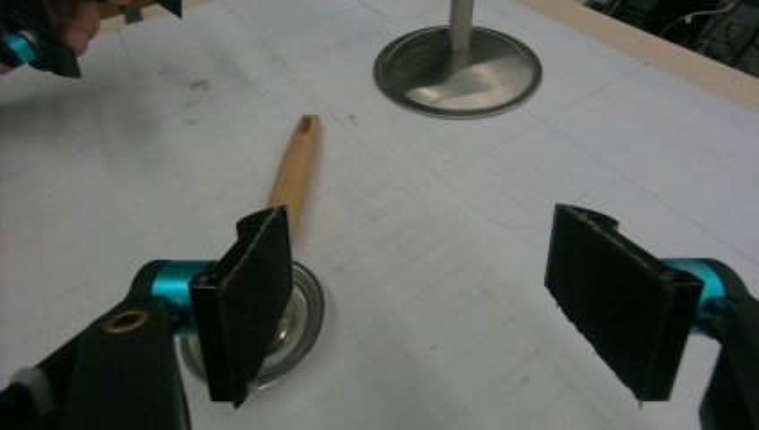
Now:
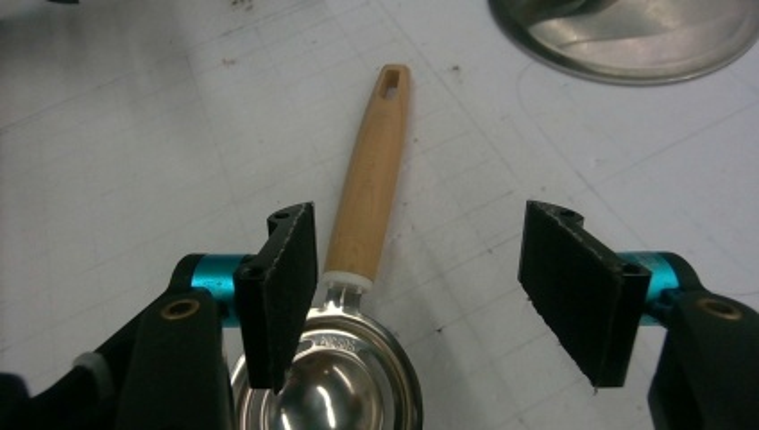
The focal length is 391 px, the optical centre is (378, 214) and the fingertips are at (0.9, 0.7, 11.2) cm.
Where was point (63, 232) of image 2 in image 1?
[53, 241]
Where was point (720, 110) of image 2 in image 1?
[518, 129]
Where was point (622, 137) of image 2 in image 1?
[459, 148]
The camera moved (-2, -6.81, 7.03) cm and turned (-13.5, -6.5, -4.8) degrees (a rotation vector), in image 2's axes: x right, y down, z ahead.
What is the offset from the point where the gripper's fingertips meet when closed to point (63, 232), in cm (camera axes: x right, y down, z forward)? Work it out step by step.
Match in image 1: (53, 241)
Lens distortion: small
With the camera's turn undone = (53, 241) rotated by (13.5, 6.5, 4.8) degrees = (119, 126)
Parallax in y = 126 − 232 = -106 px
Pixels from centre = 126 − 214 = -88 px
Depth = (focal length × move down − pixels from centre × move ahead) / parallax = (391 × (-6.81) − (-88) × 7.03) / (-106) = (-2662.71 − (-618.64)) / (-106) = -2044.07 / (-106) = 19.3 cm
Right of the camera ≈ -15.8 cm
Down from the camera ≈ 0.9 cm
From the fingertips = (right, down, depth) − fingertips = (-15.8, 0.9, 19.3) − (0.9, 0.7, 11.2) = (-16.7, 0.2, 8.1) cm
If I closed now, would that point be between the fingertips? no
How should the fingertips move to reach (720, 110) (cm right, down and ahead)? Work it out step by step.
Match in image 1: (518, 129)
Lens distortion: small
With the camera's turn undone = (518, 129) rotated by (13.5, 6.5, 4.8) degrees = (597, 34)
Parallax in x = 597 − 720 = -123 px
Pixels from centre = 597 − 378 = 219 px
Depth = (focal length × move right − pixels from centre × move ahead) / parallax = (391 × (-2) − 219 × 7.03) / (-123) = (-782 − 1539.57) / (-123) = -2321.57 / (-123) = 18.9 cm
Right of the camera ≈ 16.7 cm
Down from the camera ≈ -5.1 cm
From the fingertips = (right, down, depth) − fingertips = (16.7, -5.1, 18.9) − (0.9, 0.7, 11.2) = (15.8, -5.8, 7.7) cm
If I closed now, would that point be between the fingertips? no
